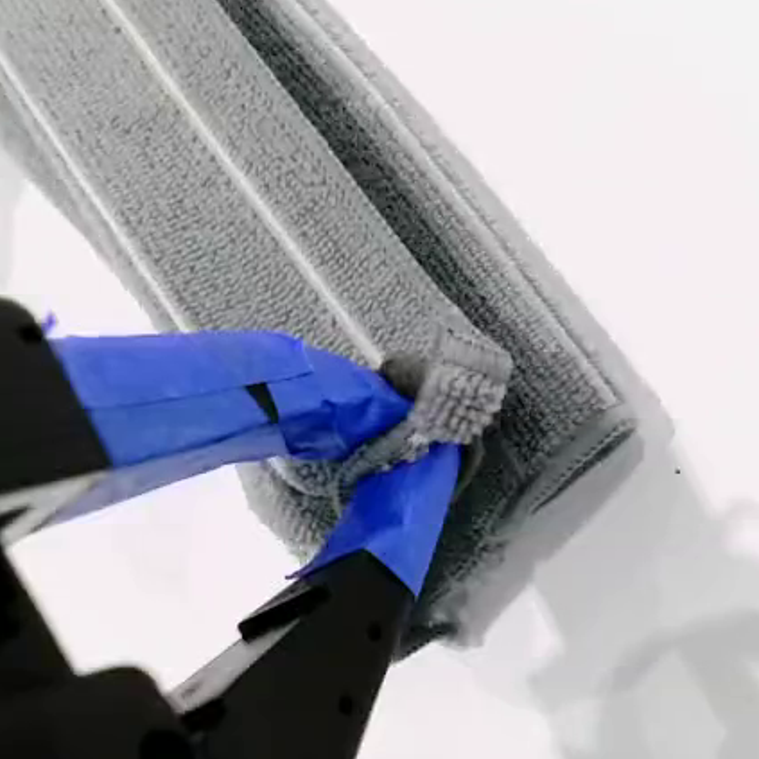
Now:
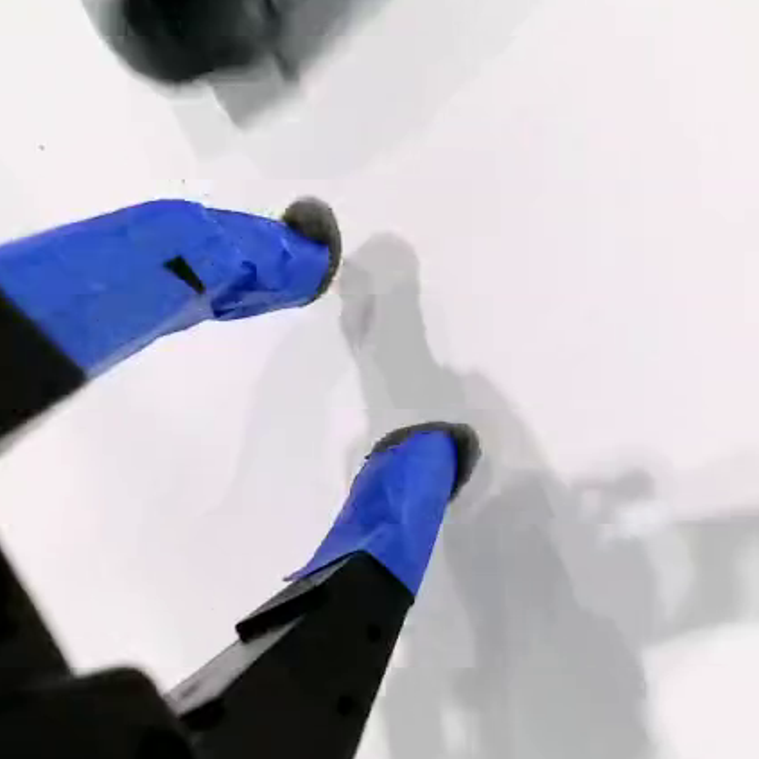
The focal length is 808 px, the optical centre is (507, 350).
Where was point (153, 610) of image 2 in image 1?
out of view
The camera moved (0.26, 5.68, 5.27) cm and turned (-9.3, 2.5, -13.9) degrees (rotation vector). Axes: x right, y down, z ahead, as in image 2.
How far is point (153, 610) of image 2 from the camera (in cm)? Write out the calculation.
Same point in image 1: out of view, so can't triangulate
Depth by eye ≈ 16.2 cm
